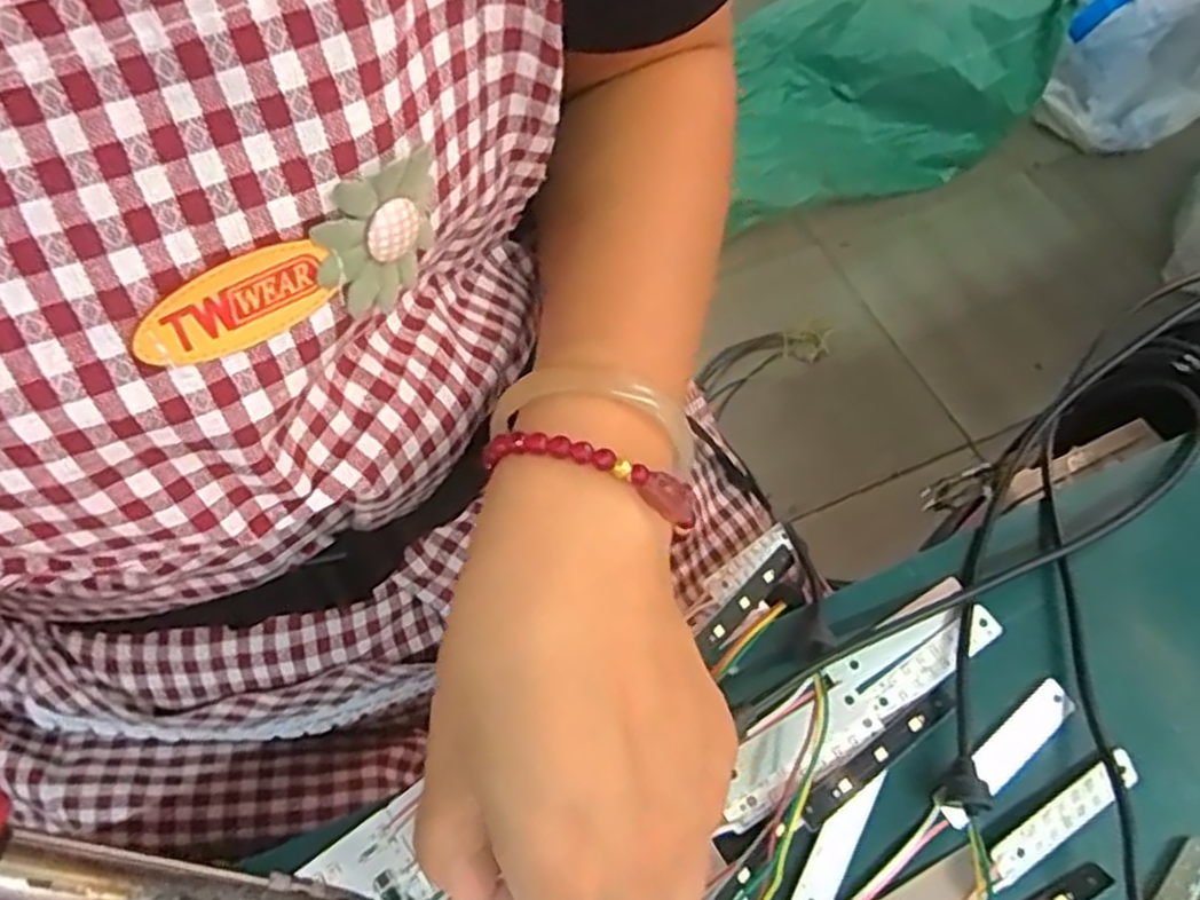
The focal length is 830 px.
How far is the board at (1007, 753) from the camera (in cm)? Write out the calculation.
Endpoints: (1065, 691), (944, 815)
True size ≈ 5.5 cm
Apparent size = √((1065 - 944)² + (815 - 691)²) = 173 px
Depth = focal length × true size / apparent size = 830 × 5.5 / 173 = 26.4 cm
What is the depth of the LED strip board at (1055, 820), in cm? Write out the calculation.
Endpoints: (991, 874), (1132, 760)
True size ≈ 5.6 cm
Apparent size = √((1132 - 991)² + (874 - 760)²) = 181 px
Depth = focal length × true size / apparent size = 830 × 5.6 / 181 = 25.7 cm
